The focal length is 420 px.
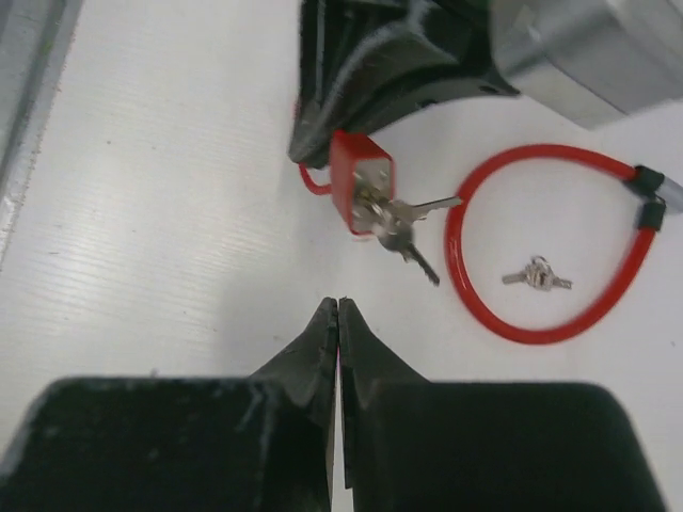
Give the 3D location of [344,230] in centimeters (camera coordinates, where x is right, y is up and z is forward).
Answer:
(0.1, 2.2, 32.1)

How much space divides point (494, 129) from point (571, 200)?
0.096m

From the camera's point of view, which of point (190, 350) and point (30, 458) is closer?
point (30, 458)

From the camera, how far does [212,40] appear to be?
307 millimetres

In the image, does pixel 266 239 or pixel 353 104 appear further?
pixel 266 239

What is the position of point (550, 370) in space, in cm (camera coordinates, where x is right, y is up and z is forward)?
(17.9, -9.6, 35.5)

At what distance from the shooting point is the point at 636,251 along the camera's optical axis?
37.4cm

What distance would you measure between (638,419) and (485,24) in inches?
15.83

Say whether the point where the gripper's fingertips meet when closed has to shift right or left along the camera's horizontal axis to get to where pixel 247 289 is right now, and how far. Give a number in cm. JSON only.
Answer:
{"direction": "left", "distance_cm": 6.8}

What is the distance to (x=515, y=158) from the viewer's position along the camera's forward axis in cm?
35.2

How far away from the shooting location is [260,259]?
1.001ft

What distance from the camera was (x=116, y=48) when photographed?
29.1cm

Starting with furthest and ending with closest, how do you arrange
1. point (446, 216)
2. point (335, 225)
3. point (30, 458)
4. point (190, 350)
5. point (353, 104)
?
point (446, 216) → point (335, 225) → point (190, 350) → point (353, 104) → point (30, 458)

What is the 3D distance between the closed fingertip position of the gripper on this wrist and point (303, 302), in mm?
164

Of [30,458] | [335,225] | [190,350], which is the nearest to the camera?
[30,458]

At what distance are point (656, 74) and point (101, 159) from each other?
30.8 centimetres

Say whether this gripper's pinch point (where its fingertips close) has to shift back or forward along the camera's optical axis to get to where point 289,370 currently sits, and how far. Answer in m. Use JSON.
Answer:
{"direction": "back", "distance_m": 0.066}

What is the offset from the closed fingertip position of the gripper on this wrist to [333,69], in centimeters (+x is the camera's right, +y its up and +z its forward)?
(-0.3, 10.0, 3.0)

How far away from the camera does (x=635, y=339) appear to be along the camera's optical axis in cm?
37.9

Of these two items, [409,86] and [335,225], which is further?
[335,225]

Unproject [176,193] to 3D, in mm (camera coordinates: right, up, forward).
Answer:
(-118, 47, 294)

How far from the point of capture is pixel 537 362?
0.353m

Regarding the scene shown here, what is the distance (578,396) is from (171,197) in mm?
300

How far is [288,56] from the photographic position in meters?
0.320

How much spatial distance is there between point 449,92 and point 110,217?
0.239 meters

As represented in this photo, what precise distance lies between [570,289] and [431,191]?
155 mm

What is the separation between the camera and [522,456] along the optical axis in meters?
0.031
